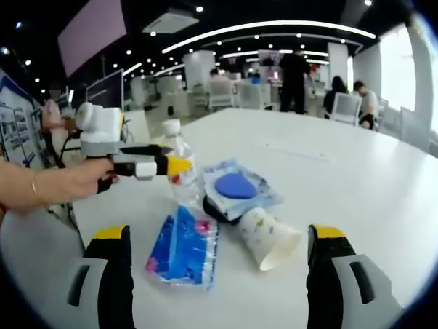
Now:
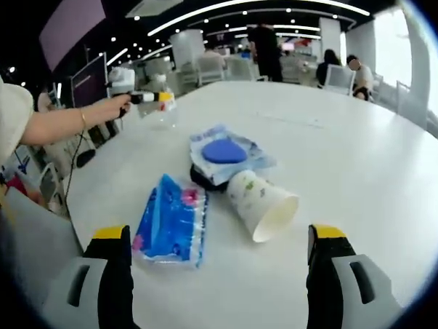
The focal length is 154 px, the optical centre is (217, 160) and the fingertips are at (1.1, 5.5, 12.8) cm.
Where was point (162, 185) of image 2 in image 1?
[178, 215]
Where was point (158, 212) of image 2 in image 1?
[175, 241]
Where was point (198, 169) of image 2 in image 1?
[212, 202]
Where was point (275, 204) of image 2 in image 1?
[281, 240]
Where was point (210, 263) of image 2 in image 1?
[220, 288]
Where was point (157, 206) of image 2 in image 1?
[174, 235]
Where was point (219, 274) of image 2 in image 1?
[227, 296]
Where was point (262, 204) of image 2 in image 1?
[270, 240]
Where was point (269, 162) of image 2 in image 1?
[277, 200]
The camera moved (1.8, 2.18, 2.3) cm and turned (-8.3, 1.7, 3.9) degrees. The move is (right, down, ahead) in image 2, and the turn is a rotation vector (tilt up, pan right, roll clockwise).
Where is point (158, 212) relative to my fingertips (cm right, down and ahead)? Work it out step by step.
Same point in image 1: (175, 241)
Lens distortion: noticeable, but triangulation still works here
With the camera's turn undone = (175, 241) rotated by (8.3, -1.7, -3.9) degrees = (177, 217)
Shift in x = 177 - 158 = 19 px
Pixels from centre = 177 - 217 = -40 px
Depth = (focal length * move right - pixels from centre * move ahead) / shift = (154 * 1.8 - (-40) * 2.3) / 19 = (277.2 - (-92)) / 19 = 369.2 / 19 = 19.4 cm
Right of the camera ≈ -8.2 cm
Down from the camera ≈ 7.2 cm
Offset = (right, down, depth) - fingertips = (-8.2, 7.2, 19.4) - (1.1, 5.5, 12.8) = (-9.3, 1.7, 6.6) cm
Would closing now pinch that exact spot? no
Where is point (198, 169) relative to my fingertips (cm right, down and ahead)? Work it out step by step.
Same point in image 1: (212, 202)
Lens distortion: small
With the camera's turn undone = (212, 202) rotated by (8.3, -1.7, -3.9) degrees = (210, 179)
Shift in x = 210 - 198 = 12 px
Pixels from centre = 210 - 217 = -7 px
Depth = (focal length * move right - pixels from centre * move ahead) / shift = (154 * 1.8 - (-7) * 2.3) / 12 = (277.2 - (-16.1)) / 12 = 293.3 / 12 = 24.4 cm
Right of the camera = (x - centre x) * depth / focal length = (198 - 217) * 24.4 / 154 = -3.0 cm
Down from the camera = (y - centre y) * depth / focal length = (169 - 160) * 24.4 / 154 = 1.4 cm
Offset = (right, down, depth) - fingertips = (-3.0, 1.4, 24.4) - (1.1, 5.5, 12.8) = (-4.1, -4.1, 11.6) cm
Would closing now pinch that exact spot? no
